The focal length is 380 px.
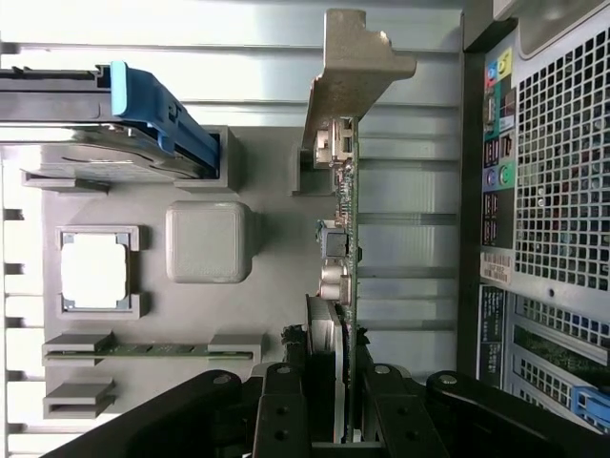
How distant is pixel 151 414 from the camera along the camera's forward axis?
8.5 cm

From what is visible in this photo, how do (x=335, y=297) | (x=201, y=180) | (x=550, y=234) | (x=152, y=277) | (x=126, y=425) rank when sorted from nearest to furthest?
(x=126, y=425) → (x=335, y=297) → (x=550, y=234) → (x=201, y=180) → (x=152, y=277)

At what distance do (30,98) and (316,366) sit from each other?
12.6 cm

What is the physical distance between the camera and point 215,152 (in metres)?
0.230

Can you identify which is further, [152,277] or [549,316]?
[152,277]

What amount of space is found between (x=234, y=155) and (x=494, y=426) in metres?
0.209

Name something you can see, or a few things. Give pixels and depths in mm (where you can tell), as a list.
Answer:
- gpu [347, 229]
- grey holder tray [267, 315]: 273 mm

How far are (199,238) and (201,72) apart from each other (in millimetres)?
190

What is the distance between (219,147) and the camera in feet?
0.765

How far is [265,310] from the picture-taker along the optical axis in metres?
0.273

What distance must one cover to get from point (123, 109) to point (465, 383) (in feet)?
0.406

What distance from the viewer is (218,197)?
0.880ft

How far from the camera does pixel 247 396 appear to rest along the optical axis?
0.104 m

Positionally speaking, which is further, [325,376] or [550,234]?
[550,234]

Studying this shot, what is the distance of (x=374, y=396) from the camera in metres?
0.093

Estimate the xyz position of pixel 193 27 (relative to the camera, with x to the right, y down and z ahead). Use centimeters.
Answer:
(-8.0, -15.1, 27.1)

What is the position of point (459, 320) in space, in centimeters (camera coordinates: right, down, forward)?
(11.1, 6.1, 26.5)

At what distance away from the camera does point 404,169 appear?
275 millimetres
